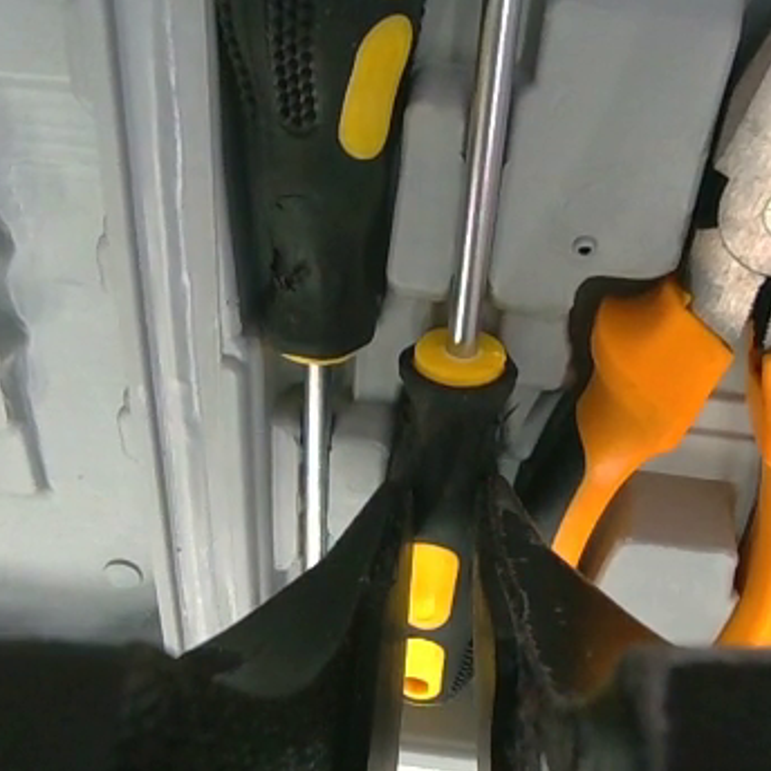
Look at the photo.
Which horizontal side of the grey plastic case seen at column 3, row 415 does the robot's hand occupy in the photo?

Right.

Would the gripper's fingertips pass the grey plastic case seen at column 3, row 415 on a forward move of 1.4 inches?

Yes.

